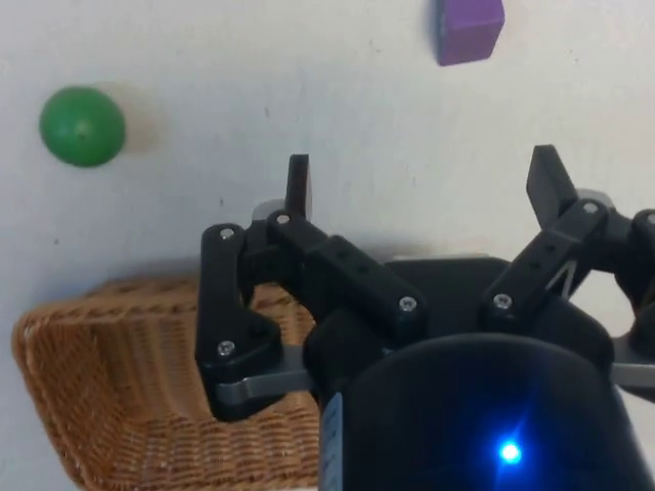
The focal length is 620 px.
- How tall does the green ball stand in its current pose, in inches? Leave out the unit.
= 1.5
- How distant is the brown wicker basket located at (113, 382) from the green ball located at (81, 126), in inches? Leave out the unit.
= 8.7
